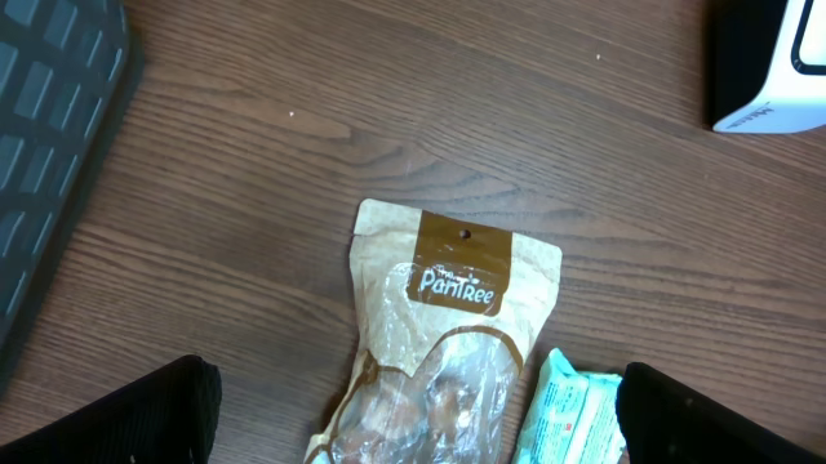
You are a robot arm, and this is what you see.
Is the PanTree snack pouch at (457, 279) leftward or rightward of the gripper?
right
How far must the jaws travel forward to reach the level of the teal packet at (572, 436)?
127 millimeters
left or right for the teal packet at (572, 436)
right
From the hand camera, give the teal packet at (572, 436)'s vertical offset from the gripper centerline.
down: 182 millimeters
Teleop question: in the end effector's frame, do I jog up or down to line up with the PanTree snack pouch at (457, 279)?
down
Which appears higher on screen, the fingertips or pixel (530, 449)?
the fingertips
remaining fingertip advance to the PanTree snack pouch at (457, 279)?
171 millimeters
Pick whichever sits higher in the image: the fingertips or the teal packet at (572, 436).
the fingertips
